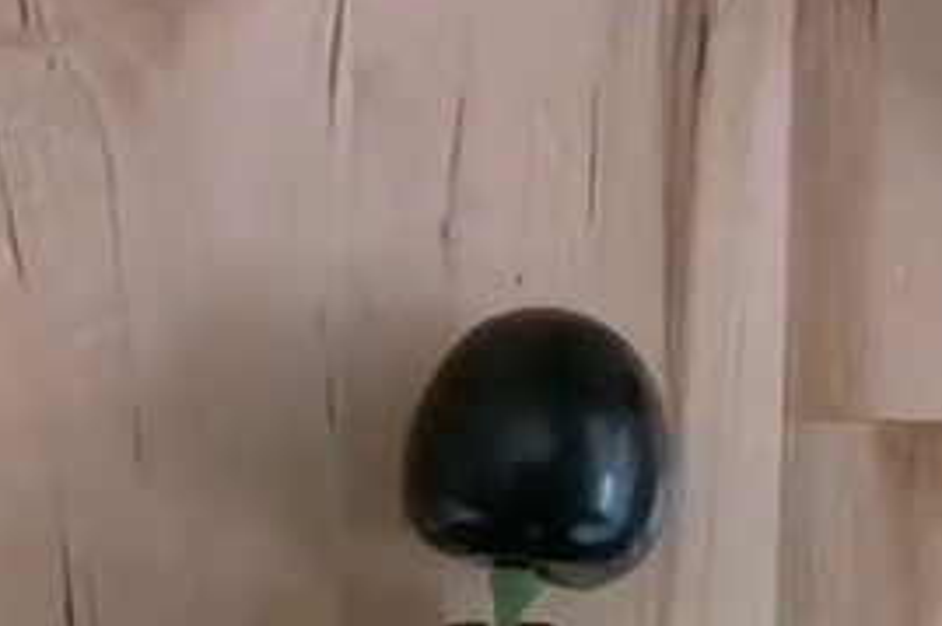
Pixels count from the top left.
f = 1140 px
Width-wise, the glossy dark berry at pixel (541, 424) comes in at 2.3 cm.
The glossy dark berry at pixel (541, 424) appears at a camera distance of 9.8 cm.
